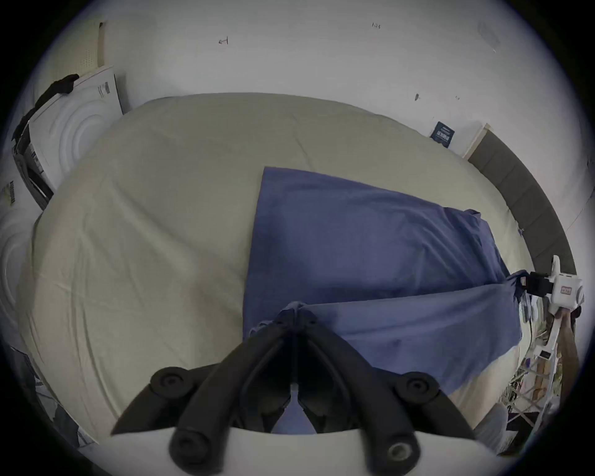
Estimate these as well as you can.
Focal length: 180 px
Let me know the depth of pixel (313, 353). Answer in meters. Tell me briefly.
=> Pixel (313, 353) is at a depth of 0.07 metres.
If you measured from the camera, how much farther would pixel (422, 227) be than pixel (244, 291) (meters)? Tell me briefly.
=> The range offset of pixel (422, 227) beyond pixel (244, 291) is 0.07 metres.
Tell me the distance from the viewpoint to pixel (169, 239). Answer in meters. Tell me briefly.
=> The distance between the lens and pixel (169, 239) is 0.17 metres.
